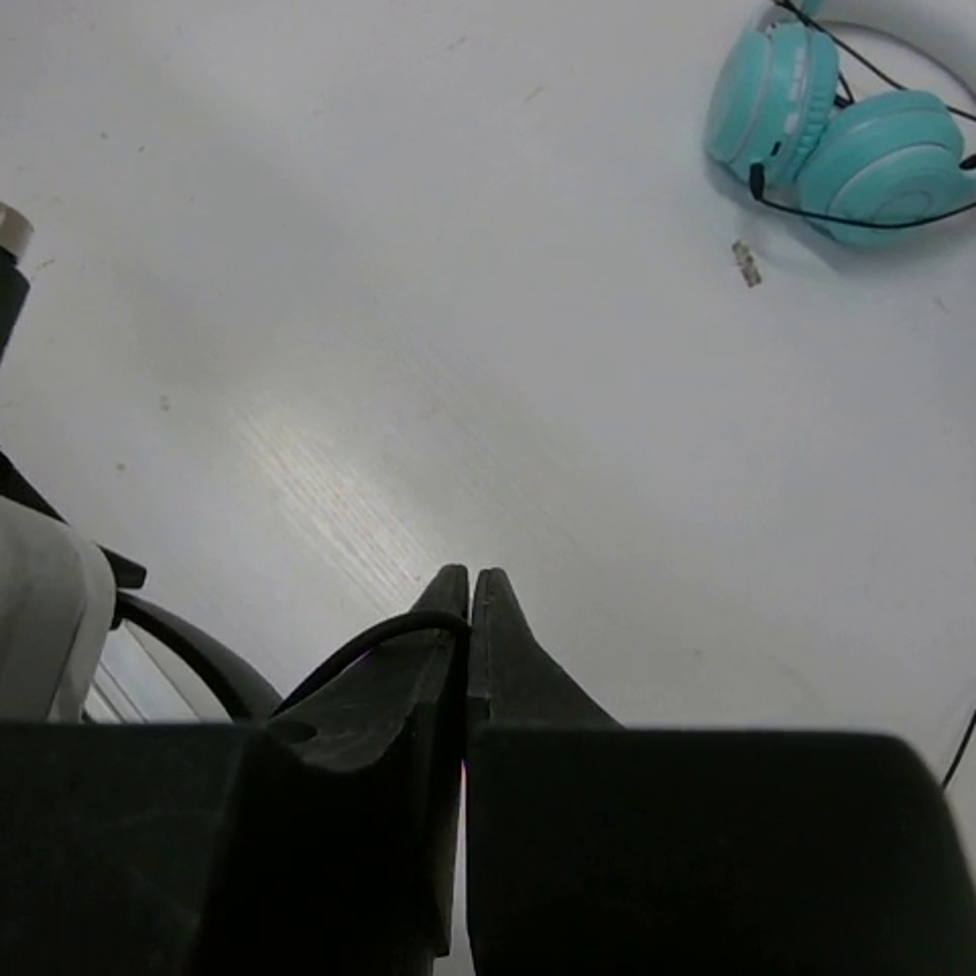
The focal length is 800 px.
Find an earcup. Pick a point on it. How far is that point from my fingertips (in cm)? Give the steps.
Where the fingertips would meet: at (472, 585), depth ≈ 14.9 cm
Earcup: at (885, 161), depth ≈ 40.8 cm
Forward = object depth - fingertip depth = 40.8 - 14.9 = 25.9 cm
Right of the fingertips ≈ 20.3 cm
Down from the fingertips ≈ -18.5 cm
Straight-line distance = √(forward² + right² + down²) = √(25.9² + 20.3² + (-18.5)²) = 37.8 cm
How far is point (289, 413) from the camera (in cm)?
42.5
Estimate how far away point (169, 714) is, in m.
0.374
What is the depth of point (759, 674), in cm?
38.7
